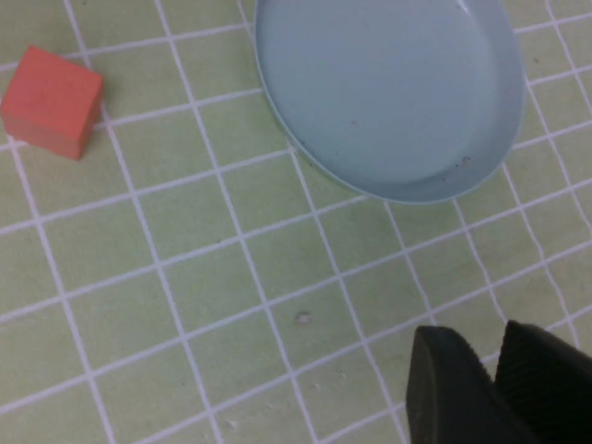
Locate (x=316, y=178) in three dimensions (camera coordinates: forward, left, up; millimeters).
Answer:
(332, -12, 26)

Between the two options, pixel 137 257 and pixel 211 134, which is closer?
pixel 137 257

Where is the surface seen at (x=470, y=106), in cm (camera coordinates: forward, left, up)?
(38.1, -11.6, 7.7)

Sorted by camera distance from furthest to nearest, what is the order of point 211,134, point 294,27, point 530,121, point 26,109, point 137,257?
point 530,121, point 294,27, point 211,134, point 137,257, point 26,109

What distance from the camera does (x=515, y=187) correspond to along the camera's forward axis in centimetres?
38.4

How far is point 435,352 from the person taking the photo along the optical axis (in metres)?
0.105

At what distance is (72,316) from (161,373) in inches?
2.05

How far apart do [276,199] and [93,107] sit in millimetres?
111

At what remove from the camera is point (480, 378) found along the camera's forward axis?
0.321 ft

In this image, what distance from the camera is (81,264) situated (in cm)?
27.4

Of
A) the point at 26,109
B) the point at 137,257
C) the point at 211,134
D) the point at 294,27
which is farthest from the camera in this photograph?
the point at 294,27

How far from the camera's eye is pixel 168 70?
1.024 ft

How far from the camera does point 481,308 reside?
0.353 m

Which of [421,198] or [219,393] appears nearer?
[219,393]

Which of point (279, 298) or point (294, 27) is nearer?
point (279, 298)

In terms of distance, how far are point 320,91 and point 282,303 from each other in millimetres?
132

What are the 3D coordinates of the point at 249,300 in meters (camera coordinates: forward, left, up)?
(0.301, 0.025, -0.043)

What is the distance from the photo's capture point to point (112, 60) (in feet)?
0.991

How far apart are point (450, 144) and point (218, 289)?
0.180 m

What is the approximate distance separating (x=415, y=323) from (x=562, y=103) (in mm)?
206

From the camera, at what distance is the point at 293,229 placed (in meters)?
0.319

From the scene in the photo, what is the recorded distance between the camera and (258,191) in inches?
12.46

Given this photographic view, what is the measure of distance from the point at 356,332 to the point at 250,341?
63 millimetres
